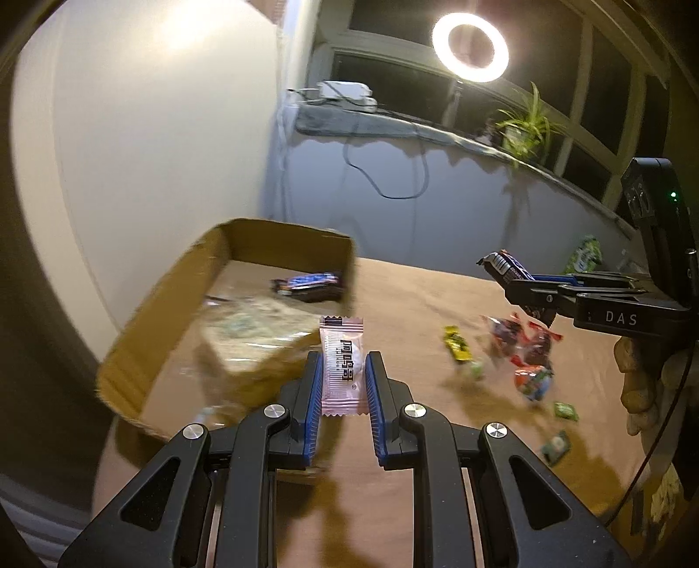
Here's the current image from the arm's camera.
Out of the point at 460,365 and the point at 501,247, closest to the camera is the point at 460,365.
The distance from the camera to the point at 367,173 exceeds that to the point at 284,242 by 35.9 cm.
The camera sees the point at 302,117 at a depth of 57.7 cm.
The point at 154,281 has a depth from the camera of 23.0 cm.
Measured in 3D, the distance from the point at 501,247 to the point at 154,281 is 93.9 cm.
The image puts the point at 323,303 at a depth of 29.6 cm.
